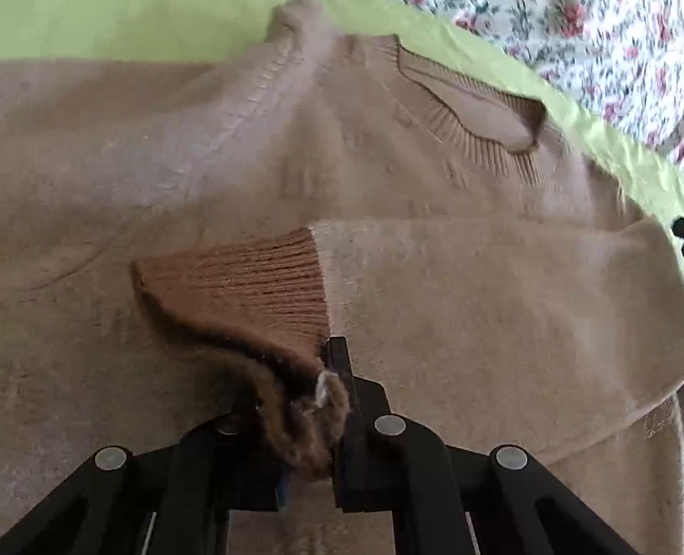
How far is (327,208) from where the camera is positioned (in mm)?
168

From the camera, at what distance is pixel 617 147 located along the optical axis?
413mm

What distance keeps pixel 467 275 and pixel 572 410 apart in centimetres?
9.1

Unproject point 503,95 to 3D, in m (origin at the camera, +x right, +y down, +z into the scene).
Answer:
(0.141, -0.152, 0.295)

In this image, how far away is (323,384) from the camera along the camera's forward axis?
3.60 inches

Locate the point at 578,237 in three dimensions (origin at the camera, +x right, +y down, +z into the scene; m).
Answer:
(0.174, -0.026, 0.253)

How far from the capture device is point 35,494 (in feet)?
0.250

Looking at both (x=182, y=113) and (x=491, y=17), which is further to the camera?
(x=491, y=17)

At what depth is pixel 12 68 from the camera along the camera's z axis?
13.2 centimetres

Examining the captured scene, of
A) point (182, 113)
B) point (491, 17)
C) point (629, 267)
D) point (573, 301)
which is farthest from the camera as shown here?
point (491, 17)

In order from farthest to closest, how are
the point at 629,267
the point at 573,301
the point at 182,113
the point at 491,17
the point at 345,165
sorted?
the point at 491,17
the point at 629,267
the point at 573,301
the point at 345,165
the point at 182,113

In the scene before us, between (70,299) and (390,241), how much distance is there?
0.127 m

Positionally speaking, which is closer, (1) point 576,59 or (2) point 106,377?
(2) point 106,377

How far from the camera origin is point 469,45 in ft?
1.066

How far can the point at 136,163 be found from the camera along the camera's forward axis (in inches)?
4.96

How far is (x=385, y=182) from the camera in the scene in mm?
194

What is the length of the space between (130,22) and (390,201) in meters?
0.188

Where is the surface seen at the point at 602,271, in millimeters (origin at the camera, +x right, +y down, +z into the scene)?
(192, -1, 247)

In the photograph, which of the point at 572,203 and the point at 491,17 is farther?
the point at 491,17

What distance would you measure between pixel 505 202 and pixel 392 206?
3.65 inches

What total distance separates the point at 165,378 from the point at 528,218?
0.742ft

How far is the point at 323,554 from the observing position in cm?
10.4

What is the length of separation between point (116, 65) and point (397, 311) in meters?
0.184
